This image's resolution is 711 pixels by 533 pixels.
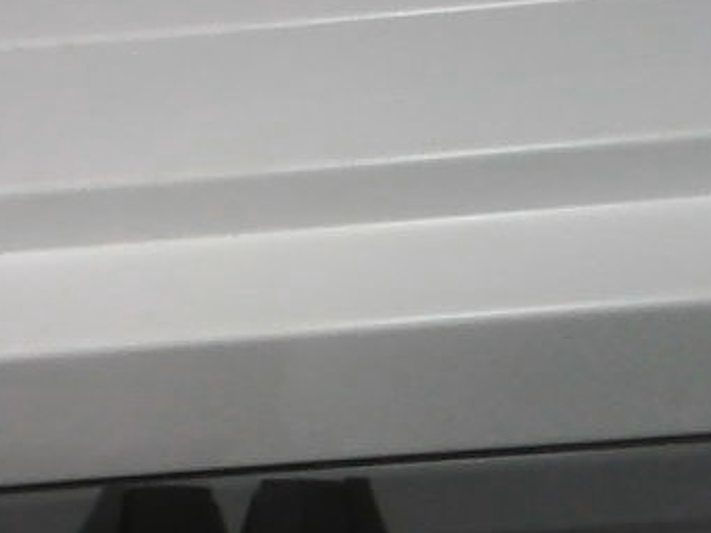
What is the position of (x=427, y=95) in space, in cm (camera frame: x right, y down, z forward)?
(1.2, -2.8, 17.5)

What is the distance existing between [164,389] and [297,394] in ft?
0.054

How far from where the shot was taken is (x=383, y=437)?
0.432 ft

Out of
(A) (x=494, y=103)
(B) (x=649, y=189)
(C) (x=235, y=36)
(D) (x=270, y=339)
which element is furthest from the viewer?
(C) (x=235, y=36)

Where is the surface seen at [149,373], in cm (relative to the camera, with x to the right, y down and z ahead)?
(-2.5, 1.3, 12.2)

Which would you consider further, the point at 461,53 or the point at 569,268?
the point at 461,53

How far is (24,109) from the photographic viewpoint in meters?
0.169

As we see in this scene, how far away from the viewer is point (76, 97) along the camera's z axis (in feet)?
0.569

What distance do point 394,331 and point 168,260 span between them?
31 millimetres

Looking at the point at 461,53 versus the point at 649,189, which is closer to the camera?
the point at 649,189

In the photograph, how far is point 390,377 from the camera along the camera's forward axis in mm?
127

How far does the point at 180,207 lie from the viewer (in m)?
0.144

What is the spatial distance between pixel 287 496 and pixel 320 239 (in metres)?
0.043

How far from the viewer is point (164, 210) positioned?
14.3 cm

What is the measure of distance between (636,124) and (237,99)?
6.3cm

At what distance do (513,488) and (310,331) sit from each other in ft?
0.123

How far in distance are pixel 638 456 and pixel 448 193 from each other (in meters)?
0.043

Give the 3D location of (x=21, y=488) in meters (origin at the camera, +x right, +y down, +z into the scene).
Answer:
(-0.042, 0.028, 0.128)

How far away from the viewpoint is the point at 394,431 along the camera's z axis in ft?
0.430

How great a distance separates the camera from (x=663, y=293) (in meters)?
0.129

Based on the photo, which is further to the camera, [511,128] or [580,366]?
[511,128]

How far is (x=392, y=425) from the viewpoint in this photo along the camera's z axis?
131 millimetres

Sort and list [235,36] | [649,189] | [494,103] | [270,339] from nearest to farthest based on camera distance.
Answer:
[270,339] < [649,189] < [494,103] < [235,36]
